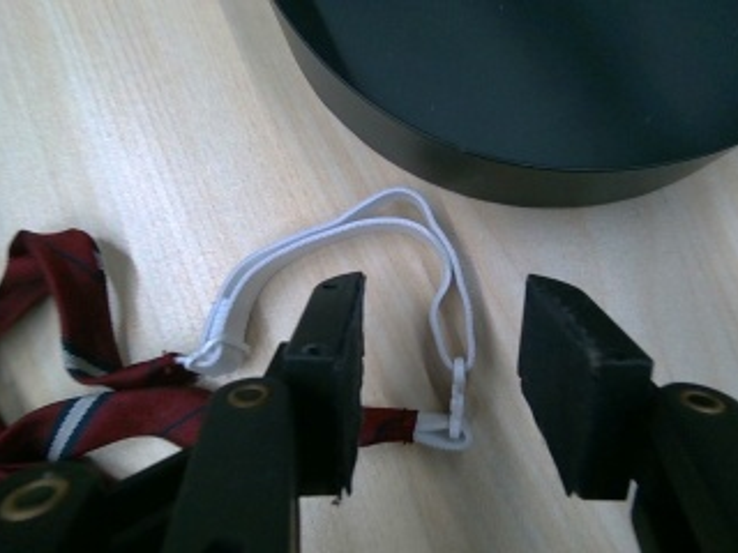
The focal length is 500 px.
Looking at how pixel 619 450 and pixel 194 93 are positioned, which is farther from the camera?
pixel 194 93

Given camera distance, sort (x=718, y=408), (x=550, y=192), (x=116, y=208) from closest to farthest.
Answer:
(x=718, y=408)
(x=550, y=192)
(x=116, y=208)

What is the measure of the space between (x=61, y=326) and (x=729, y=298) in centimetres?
16.2

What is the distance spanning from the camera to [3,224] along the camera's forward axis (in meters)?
0.14

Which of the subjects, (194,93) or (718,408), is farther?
(194,93)

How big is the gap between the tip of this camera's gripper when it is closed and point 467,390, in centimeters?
2.8

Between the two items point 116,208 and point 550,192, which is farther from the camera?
point 116,208

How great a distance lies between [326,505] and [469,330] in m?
0.06

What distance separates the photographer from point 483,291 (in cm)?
12.8

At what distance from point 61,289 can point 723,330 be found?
160 millimetres

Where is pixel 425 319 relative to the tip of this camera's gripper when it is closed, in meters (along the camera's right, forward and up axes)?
(0.000, 0.016, -0.004)

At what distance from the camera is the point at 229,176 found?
0.14m

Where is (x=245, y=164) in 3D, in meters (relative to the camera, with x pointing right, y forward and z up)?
(-0.033, 0.135, 0.030)

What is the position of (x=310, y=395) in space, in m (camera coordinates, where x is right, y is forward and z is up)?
(-0.008, 0.071, -0.017)

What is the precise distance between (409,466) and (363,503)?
1.4 centimetres

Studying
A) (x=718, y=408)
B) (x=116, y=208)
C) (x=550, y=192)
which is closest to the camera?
(x=718, y=408)

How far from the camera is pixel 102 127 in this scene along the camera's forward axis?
13.9 centimetres

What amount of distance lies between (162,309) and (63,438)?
3.6cm

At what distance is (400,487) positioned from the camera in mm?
123

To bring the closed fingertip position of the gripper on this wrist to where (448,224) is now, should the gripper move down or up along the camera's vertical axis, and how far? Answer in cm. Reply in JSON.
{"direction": "up", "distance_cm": 2.0}

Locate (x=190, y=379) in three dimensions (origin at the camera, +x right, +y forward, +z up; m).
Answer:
(-0.043, 0.123, -0.025)

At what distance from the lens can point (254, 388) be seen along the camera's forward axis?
0.07 metres

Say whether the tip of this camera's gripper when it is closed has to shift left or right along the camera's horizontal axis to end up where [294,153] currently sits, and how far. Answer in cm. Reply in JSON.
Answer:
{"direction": "left", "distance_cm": 3.4}

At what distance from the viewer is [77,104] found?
14.0cm

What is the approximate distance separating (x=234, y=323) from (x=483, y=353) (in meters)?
0.06

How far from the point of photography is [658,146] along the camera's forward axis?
12.6cm

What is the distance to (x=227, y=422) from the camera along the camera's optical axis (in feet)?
0.20
